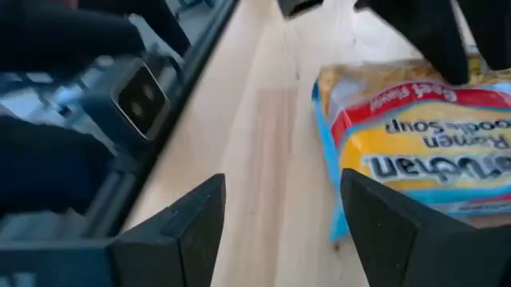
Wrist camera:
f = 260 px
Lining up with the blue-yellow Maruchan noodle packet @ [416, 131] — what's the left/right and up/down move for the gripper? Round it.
Move 7 cm right and 2 cm up.
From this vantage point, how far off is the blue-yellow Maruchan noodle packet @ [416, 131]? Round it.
Somewhere near 13 cm.
